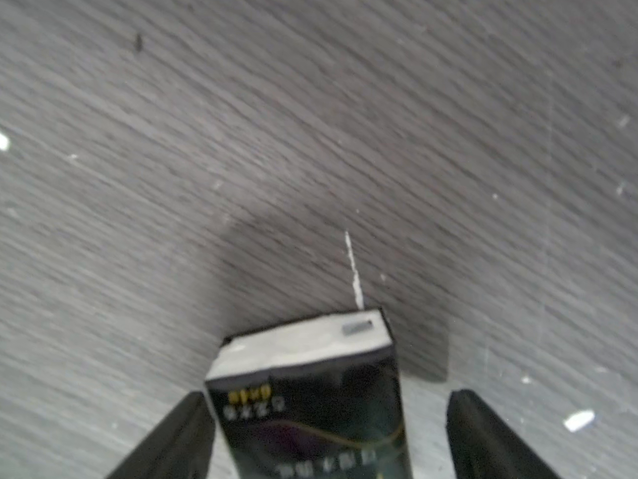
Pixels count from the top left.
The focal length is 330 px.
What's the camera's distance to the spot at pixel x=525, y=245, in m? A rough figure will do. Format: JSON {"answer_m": 0.09}
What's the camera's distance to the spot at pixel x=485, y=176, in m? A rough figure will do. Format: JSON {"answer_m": 0.09}
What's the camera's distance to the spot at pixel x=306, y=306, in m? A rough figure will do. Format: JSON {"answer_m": 0.10}
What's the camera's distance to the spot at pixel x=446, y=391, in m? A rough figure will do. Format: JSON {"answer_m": 0.11}
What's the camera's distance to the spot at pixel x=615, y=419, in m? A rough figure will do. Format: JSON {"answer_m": 0.11}
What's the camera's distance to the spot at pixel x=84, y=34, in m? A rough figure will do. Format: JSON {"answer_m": 0.08}
